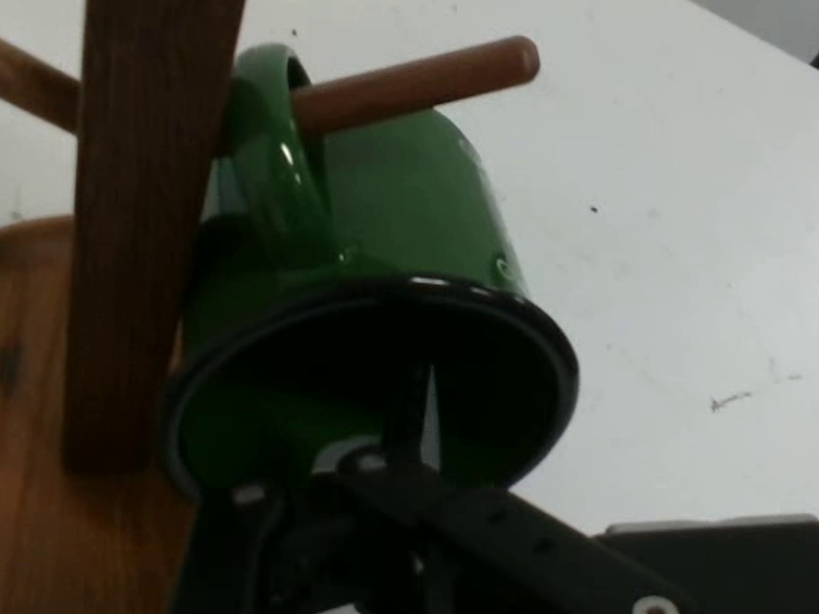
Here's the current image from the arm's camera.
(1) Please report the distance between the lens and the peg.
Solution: 17.5 centimeters
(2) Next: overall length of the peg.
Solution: 4.7 centimeters
